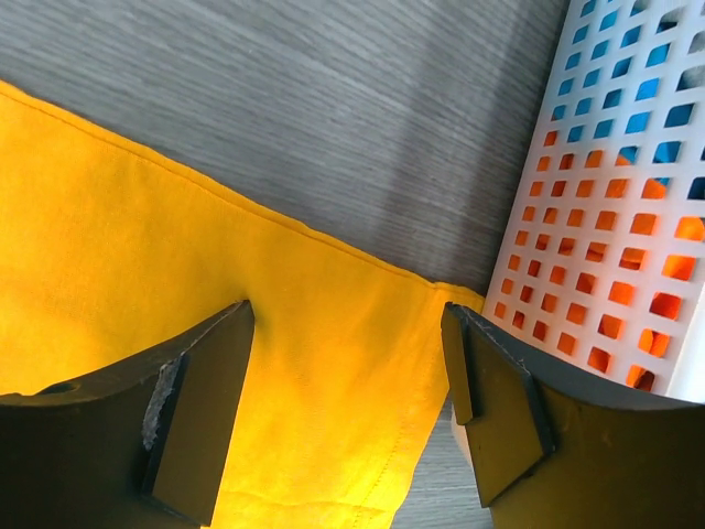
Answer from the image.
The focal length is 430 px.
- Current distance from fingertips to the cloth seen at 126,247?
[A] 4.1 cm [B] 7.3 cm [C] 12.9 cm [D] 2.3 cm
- [B] 7.3 cm
